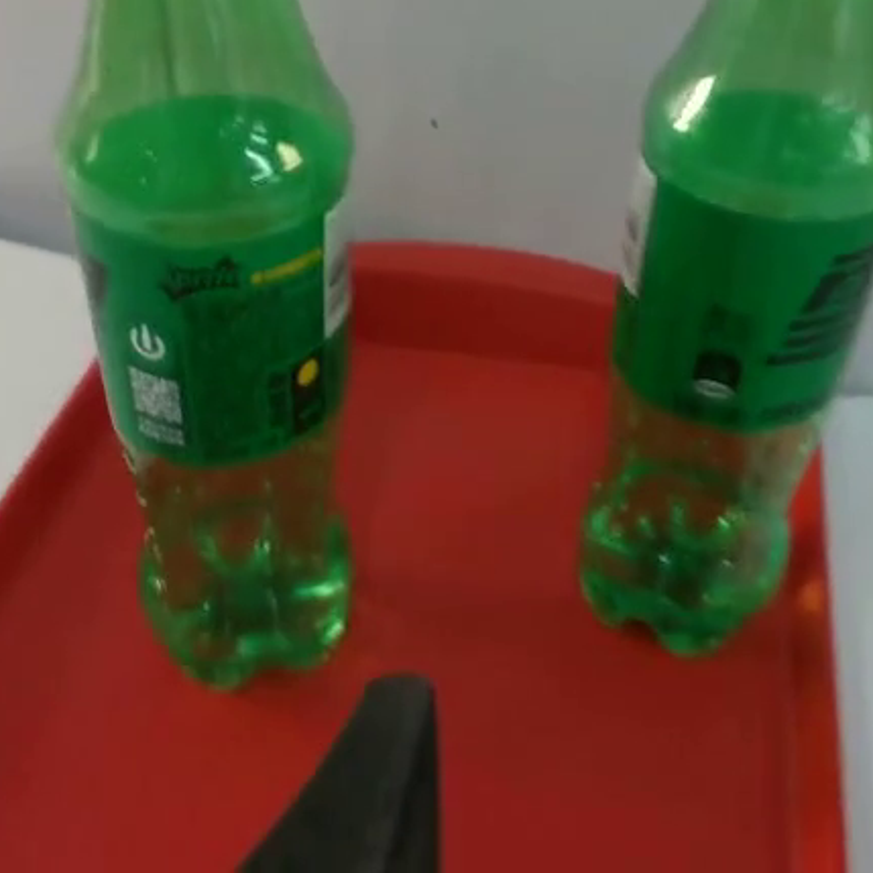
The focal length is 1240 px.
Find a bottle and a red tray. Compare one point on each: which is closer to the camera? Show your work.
Bottle: at (202, 145), depth ~ 24.1 cm
Red tray: at (31, 739), depth ~ 33.5 cm
Compare the depths: 24.1 < 33.5
Closer: bottle
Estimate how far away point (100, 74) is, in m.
0.24
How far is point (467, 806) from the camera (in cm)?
32.8
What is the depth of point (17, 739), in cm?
33.5
